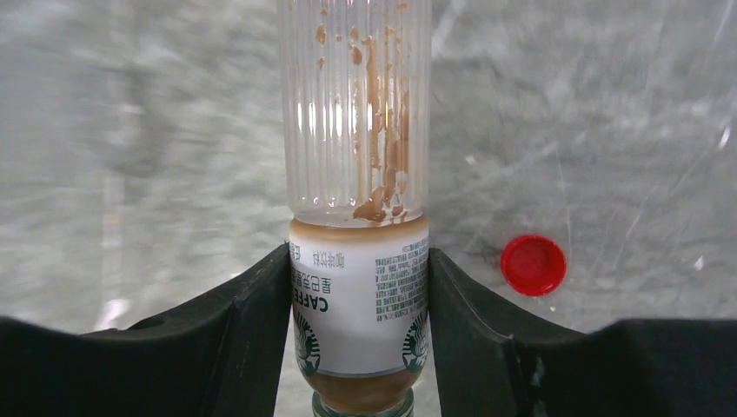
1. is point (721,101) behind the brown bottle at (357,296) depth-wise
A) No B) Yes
B
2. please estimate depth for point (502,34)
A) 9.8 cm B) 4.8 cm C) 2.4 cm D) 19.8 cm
D
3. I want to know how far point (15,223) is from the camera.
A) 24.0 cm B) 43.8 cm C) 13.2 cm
A
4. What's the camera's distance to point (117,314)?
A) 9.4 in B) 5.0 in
A
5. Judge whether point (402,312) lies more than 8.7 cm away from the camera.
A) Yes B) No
A
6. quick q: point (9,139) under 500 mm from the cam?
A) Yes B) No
A
